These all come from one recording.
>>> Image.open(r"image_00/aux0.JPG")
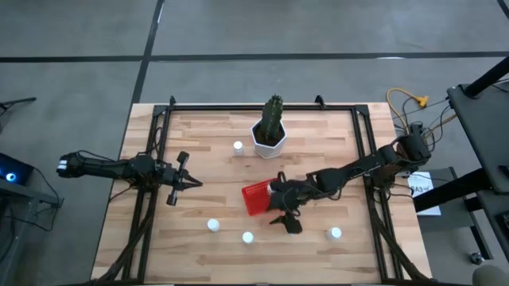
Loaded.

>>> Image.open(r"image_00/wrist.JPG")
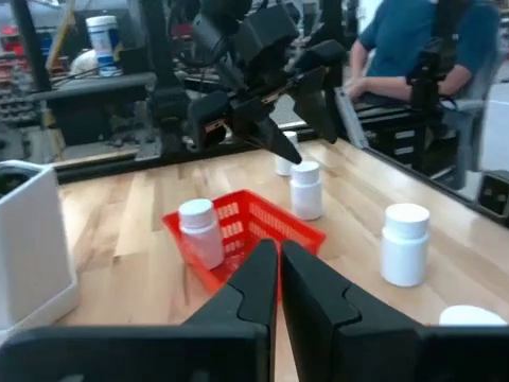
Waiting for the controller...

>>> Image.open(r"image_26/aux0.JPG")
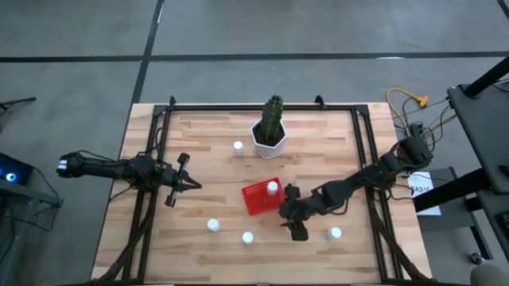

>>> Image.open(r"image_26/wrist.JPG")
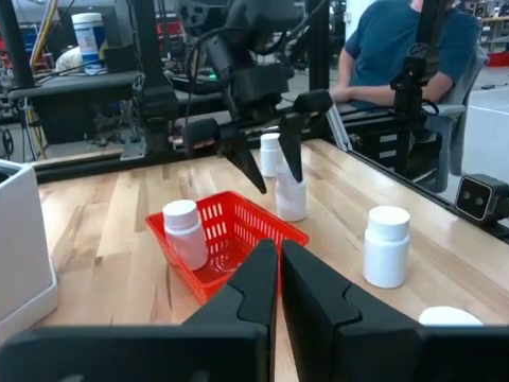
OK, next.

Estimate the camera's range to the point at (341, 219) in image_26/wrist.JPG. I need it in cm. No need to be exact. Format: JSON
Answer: {"answer_cm": 47}
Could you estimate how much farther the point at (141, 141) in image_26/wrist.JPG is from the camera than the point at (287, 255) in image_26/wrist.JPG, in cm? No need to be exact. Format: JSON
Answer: {"answer_cm": 66}
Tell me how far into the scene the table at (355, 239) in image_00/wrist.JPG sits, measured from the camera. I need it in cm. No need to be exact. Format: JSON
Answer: {"answer_cm": 42}
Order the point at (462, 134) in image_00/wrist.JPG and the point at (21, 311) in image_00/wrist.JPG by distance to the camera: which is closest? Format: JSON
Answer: {"answer": "point at (21, 311) in image_00/wrist.JPG"}
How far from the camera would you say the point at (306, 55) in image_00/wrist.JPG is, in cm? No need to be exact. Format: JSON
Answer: {"answer_cm": 35}
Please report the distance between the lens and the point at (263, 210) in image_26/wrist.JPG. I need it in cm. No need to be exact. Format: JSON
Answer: {"answer_cm": 38}
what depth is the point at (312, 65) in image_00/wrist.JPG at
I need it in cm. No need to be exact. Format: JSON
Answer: {"answer_cm": 35}
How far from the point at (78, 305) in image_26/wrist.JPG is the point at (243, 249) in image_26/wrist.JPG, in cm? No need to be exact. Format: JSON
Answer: {"answer_cm": 19}
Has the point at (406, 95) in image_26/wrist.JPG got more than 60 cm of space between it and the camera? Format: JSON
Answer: {"answer": true}
